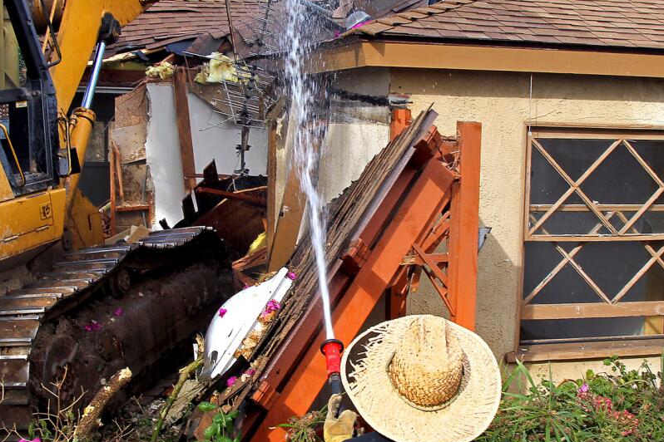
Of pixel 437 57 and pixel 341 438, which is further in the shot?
pixel 437 57

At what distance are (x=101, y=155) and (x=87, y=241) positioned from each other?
627 cm

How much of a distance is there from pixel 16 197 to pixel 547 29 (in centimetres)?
368

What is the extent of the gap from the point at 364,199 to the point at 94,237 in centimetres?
345

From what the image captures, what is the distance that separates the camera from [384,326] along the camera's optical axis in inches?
129

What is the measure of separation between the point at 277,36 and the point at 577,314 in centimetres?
600

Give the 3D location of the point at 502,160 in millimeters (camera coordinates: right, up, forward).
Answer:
(1155, 408, 5691)

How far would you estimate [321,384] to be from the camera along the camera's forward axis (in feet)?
12.6

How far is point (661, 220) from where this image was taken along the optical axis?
622cm

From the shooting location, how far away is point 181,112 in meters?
11.4

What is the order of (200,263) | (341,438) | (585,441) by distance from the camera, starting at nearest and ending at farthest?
1. (341,438)
2. (585,441)
3. (200,263)

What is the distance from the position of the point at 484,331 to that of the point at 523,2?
2.49 meters

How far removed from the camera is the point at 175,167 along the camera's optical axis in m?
11.4

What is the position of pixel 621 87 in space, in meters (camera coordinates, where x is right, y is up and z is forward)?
(2.02, 0.93, 5.87)

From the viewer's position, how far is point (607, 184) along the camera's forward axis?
6.17 metres

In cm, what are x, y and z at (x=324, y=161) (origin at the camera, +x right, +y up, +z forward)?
(-7, 55, 774)

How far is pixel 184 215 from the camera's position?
11.2m

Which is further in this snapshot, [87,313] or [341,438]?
[87,313]

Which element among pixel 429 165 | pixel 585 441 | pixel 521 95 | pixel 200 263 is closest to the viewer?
pixel 429 165

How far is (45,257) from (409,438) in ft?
13.3

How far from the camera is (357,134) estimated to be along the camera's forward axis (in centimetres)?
647

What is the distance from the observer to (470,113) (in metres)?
5.60

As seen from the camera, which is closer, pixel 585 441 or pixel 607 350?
pixel 585 441
